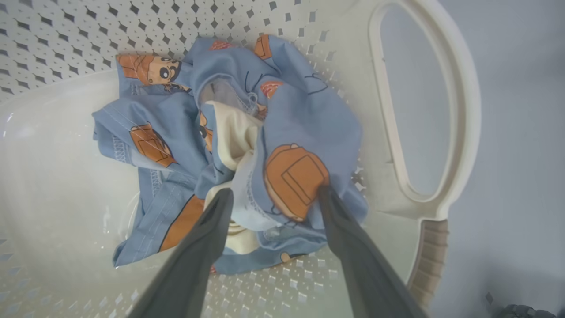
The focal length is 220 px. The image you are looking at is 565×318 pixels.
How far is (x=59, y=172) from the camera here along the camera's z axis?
0.17 metres

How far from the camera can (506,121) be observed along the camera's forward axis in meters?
0.32

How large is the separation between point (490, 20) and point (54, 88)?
53.2 centimetres

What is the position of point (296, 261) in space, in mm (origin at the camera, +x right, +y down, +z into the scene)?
(11, 81, 164)

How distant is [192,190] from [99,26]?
12.8cm

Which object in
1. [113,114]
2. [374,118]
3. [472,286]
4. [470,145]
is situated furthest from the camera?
[472,286]

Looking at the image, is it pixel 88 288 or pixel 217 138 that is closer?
pixel 217 138

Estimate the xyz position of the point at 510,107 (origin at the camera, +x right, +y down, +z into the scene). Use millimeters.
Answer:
(359, -74, 326)

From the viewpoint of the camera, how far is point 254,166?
10.3 cm

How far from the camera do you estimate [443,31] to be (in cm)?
8.1

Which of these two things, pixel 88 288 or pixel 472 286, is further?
pixel 472 286

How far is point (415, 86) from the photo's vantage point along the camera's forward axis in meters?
0.27

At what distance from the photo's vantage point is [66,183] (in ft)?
0.57

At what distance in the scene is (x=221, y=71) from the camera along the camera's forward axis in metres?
0.15

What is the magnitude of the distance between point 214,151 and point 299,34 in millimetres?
93

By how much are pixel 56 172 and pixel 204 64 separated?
152 mm

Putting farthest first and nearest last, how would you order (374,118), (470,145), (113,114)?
(113,114) > (374,118) > (470,145)

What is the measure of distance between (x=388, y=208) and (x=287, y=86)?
91mm

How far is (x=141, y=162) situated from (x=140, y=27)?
3.74 inches

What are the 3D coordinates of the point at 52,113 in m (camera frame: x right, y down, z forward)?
(-0.182, -0.033, 0.165)

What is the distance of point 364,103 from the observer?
12.1 centimetres

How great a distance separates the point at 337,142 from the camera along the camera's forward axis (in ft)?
0.34

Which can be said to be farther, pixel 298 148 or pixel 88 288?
pixel 88 288
